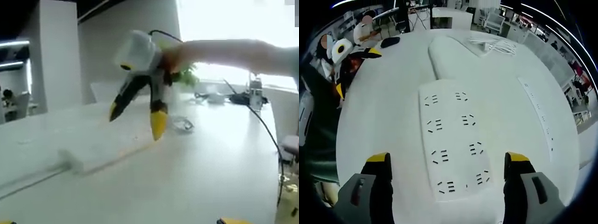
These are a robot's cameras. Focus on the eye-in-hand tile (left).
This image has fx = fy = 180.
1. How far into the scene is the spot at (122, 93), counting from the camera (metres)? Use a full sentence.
Relative to the camera, the spot at (122, 93) sits at a depth of 0.42 metres.
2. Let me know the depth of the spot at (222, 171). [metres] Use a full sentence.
Measured from the camera, the spot at (222, 171) is 0.24 metres away.
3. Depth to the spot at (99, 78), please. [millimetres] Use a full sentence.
The spot at (99, 78) lies at roughly 3635 millimetres from the camera.
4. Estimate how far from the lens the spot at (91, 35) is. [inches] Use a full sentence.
The spot at (91, 35) appears at a camera distance of 141 inches.
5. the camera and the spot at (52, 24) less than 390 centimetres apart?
yes
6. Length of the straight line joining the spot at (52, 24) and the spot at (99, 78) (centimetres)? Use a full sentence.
The direct distance between the spot at (52, 24) and the spot at (99, 78) works out to 152 centimetres.
